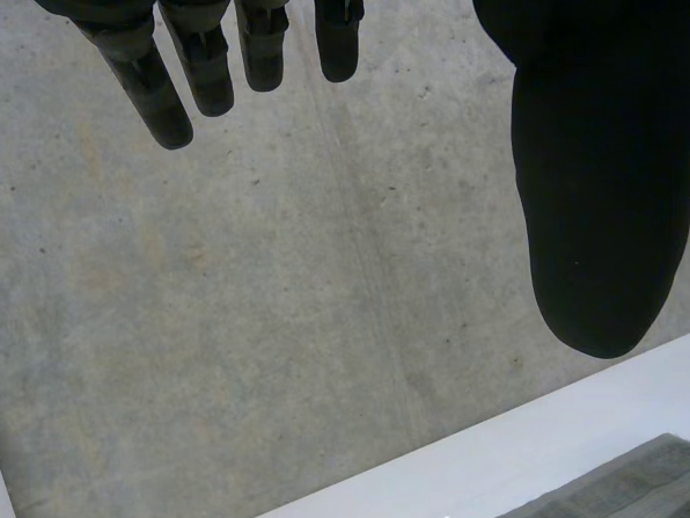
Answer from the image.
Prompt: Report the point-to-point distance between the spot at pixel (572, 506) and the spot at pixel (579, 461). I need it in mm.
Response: That's roughly 113 mm.

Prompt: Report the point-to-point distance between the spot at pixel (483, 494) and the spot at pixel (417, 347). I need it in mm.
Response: That's roughly 240 mm.

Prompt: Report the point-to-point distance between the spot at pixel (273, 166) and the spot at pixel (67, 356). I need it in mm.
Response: That's roughly 403 mm.

